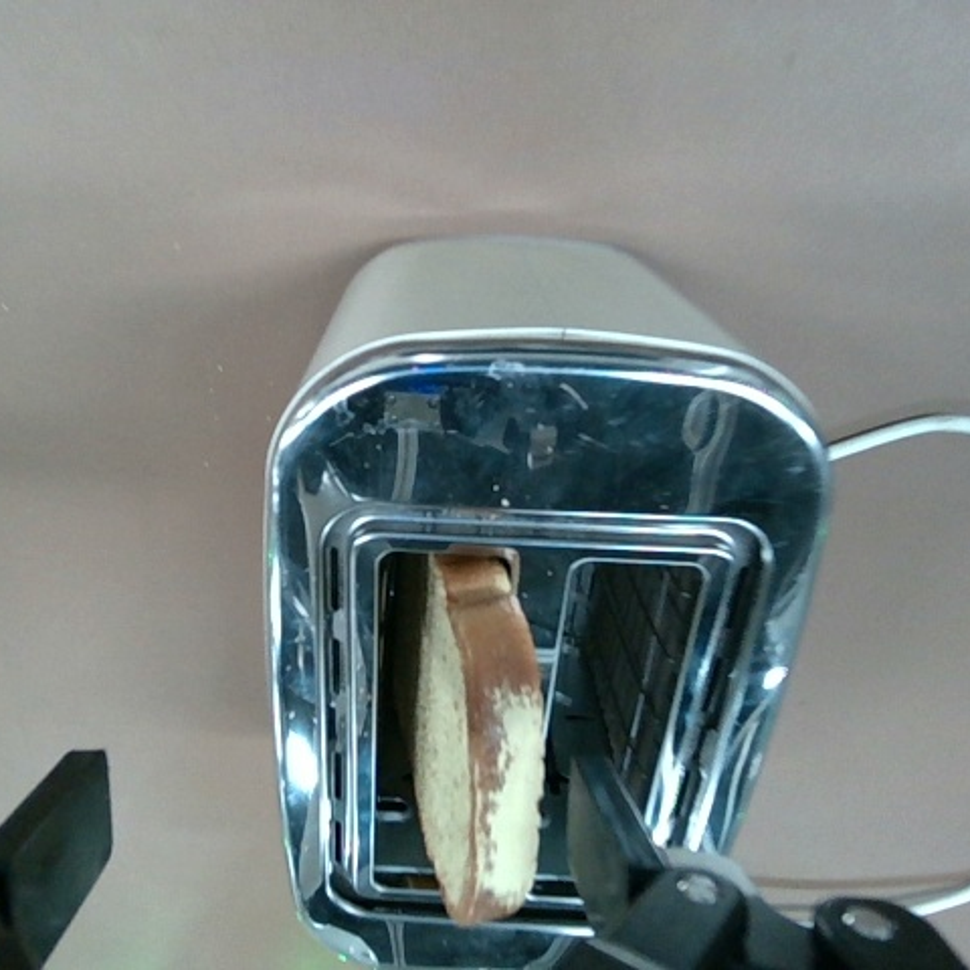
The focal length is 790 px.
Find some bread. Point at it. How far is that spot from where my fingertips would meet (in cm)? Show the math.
Where the fingertips would meet: pixel (347, 773), depth ≈ 16.4 cm
Bread: pixel (475, 738), depth ≈ 18.8 cm
Ahead = object depth − fingertip depth = 18.8 − 16.4 = 2.4 cm
Right of the fingertips ≈ 2.9 cm
Down from the fingertips ≈ 0.0 cm
Distance = √(ahead² + right² + down²) = √(2.4² + 2.9² + 0.0²) = 3.8 cm
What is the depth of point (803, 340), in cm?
35.9
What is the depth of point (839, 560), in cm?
41.0
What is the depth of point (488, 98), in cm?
32.0
